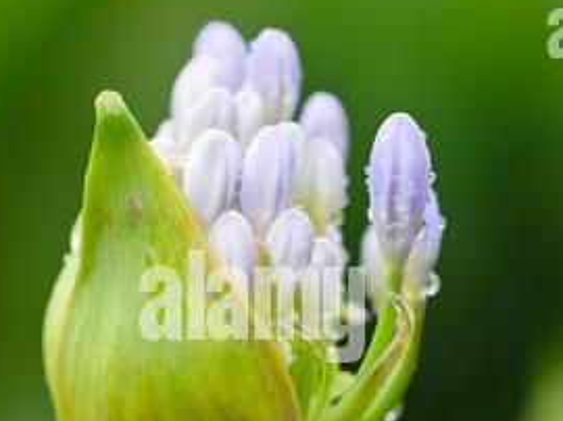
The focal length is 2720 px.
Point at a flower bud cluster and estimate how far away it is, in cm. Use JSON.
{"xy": [257, 153], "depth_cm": 25.7}
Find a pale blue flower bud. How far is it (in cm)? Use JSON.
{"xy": [399, 186], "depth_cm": 25.7}
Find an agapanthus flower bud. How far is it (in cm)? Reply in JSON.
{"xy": [236, 224], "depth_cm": 25.4}
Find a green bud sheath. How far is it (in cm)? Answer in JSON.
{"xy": [157, 388], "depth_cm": 25.1}
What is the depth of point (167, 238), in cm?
24.8
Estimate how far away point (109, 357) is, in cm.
25.2
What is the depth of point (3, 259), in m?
0.35
